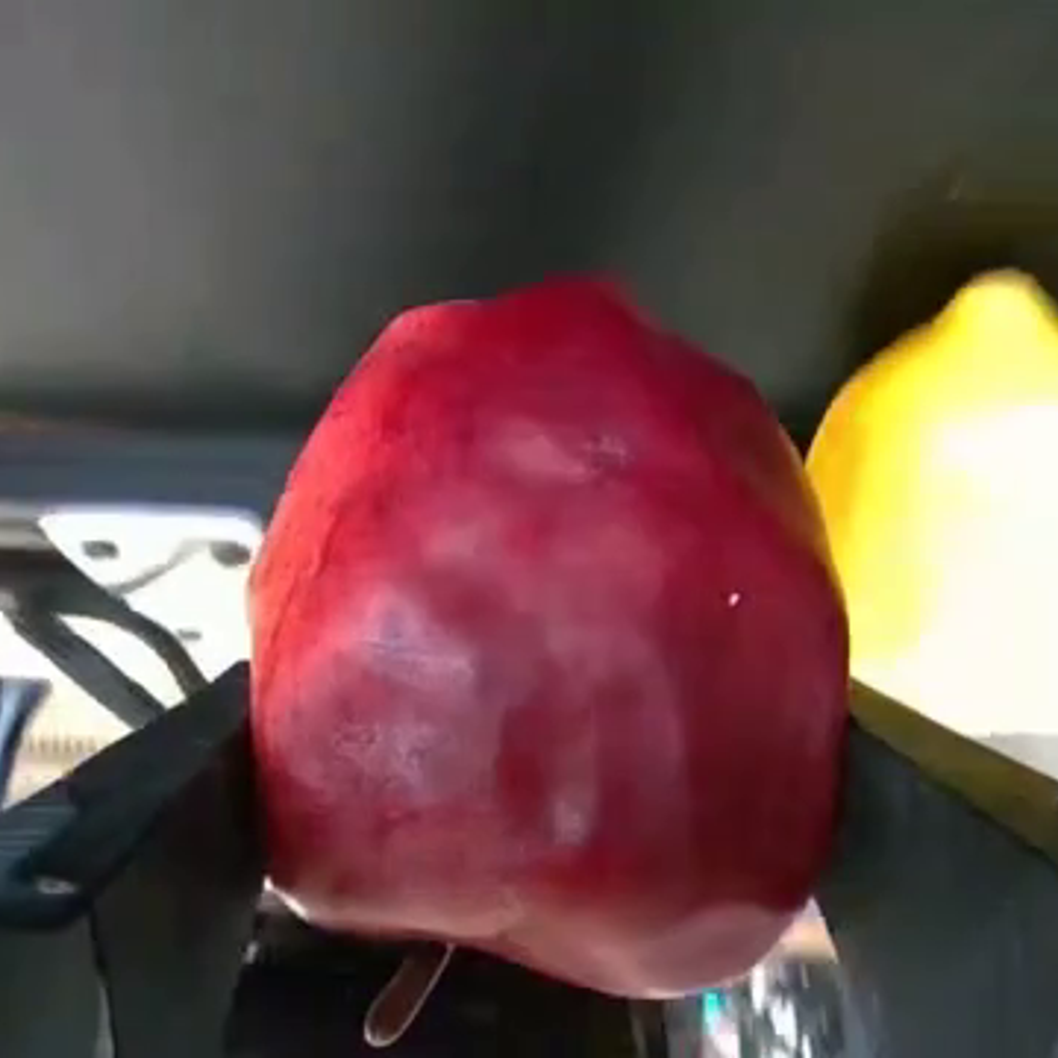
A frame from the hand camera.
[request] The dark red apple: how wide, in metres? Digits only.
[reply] 0.055
